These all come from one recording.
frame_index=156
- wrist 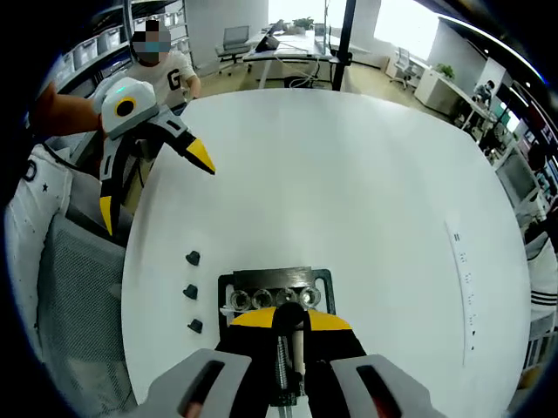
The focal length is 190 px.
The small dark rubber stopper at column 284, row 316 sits 10.5 centimetres from the camera.
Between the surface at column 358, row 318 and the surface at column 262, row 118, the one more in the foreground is the surface at column 358, row 318.
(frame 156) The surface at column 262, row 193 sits 27.0 centimetres from the camera.
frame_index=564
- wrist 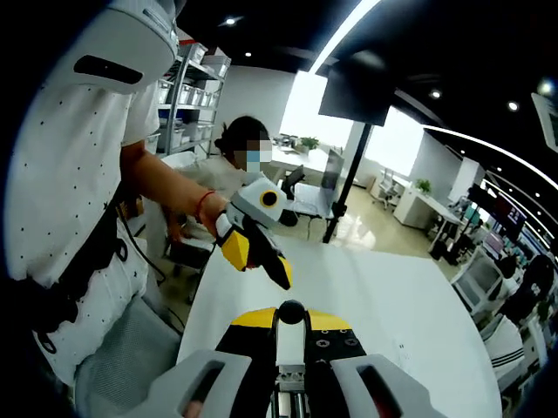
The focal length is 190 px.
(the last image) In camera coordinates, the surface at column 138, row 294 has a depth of 24.0 centimetres.
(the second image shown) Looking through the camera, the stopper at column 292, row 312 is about 11.5 centimetres away.
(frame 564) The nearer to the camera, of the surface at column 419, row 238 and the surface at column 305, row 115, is the surface at column 419, row 238.
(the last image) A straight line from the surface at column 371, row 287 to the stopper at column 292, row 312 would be 60.2 centimetres long.
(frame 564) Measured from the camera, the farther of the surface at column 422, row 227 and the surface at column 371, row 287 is the surface at column 422, row 227.
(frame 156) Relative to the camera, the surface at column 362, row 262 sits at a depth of 22.8 centimetres.
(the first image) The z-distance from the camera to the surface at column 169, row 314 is 18.6 centimetres.
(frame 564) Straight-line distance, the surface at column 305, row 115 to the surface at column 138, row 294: 443.6 centimetres.
